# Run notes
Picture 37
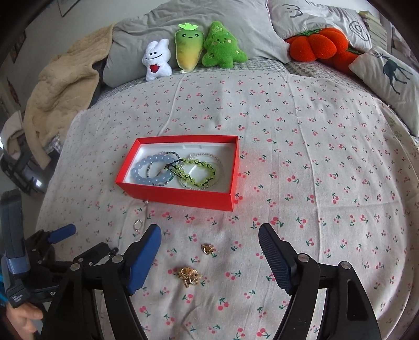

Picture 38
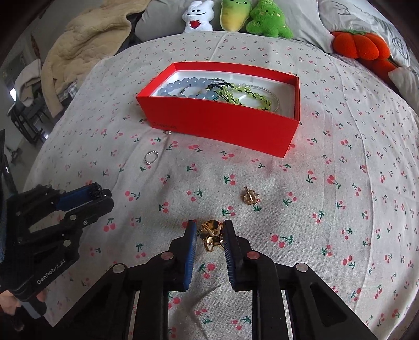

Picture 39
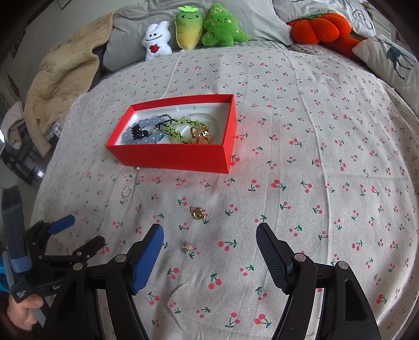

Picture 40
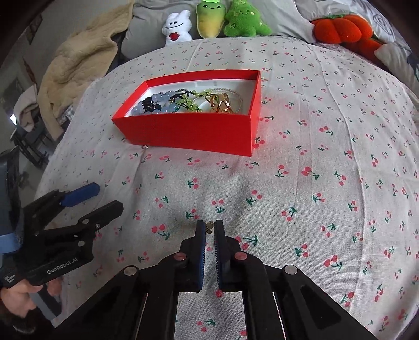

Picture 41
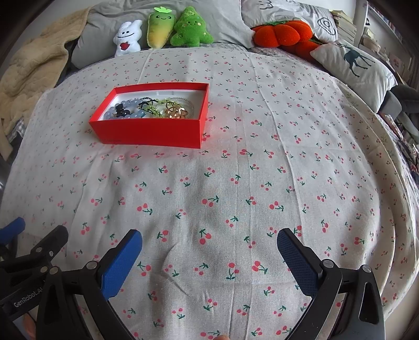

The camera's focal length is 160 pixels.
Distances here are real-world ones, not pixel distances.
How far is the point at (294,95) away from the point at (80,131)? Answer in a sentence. Taking depth into account, the point at (294,95) and the point at (80,131) are 49.5 cm apart.
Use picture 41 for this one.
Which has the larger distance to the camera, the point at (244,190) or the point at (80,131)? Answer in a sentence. Seen from the camera, of the point at (244,190) and the point at (80,131) the further one is the point at (80,131).
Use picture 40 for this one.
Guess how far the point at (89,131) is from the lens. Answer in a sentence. The point at (89,131) lies at roughly 28.0 cm from the camera.
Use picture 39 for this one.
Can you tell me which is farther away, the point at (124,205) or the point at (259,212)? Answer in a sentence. In terms of distance to the camera, between the point at (124,205) and the point at (259,212) the larger belongs to the point at (124,205).
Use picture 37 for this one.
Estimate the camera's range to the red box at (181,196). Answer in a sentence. The z-distance from the camera to the red box at (181,196) is 21.0 cm.
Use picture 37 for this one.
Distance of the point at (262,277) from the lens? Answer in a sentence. From the look of it, the point at (262,277) is 16.5 cm from the camera.
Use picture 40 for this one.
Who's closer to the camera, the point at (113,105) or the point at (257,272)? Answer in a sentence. Of the point at (113,105) and the point at (257,272), nearest the camera position is the point at (257,272).
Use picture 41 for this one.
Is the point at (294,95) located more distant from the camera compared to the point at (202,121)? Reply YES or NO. YES.
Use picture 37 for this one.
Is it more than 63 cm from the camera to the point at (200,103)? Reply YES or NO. NO.
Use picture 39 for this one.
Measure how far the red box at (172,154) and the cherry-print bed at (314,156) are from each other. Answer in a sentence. As the crow flies, the red box at (172,154) to the cherry-print bed at (314,156) is 18.5 cm.
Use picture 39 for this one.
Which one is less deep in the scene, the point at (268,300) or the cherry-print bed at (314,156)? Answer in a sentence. Between the cherry-print bed at (314,156) and the point at (268,300), the nearer to the camera turns out to be the point at (268,300).
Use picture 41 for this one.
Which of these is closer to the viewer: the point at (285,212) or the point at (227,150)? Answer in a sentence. Depth-wise, of the point at (285,212) and the point at (227,150), the nearer is the point at (285,212).
